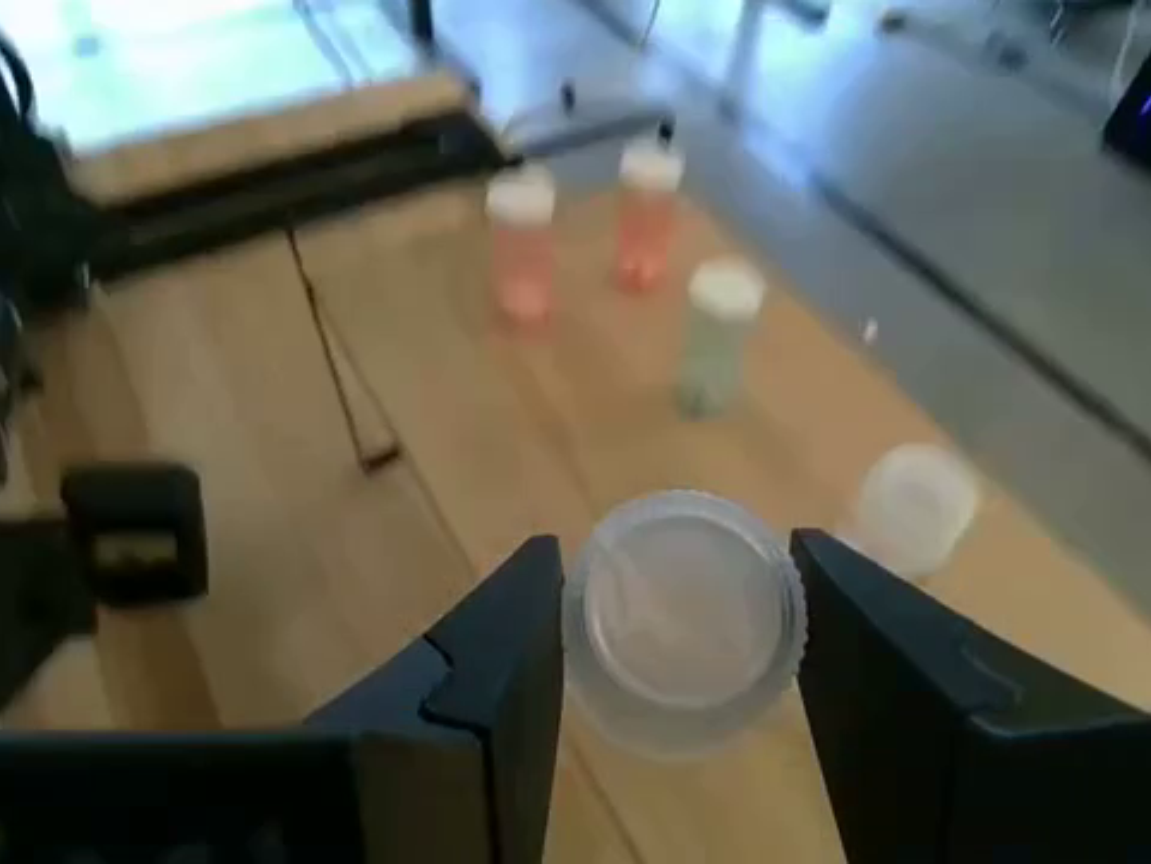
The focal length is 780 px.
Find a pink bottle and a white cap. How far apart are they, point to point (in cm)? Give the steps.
Pink bottle: at (651, 159), depth ≈ 32.5 cm
White cap: at (725, 289), depth ≈ 27.9 cm
Gap in the image plane ≈ 6.7 cm
Depth gap = 32.5 - 27.9 = 4.6 cm
Straight-line distance = √(gap in the image plane² + depth gap²) = √(6.7² + 4.6²) = 8.1 cm
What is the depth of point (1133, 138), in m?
2.291
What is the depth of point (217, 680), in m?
0.386
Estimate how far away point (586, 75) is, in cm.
239.1
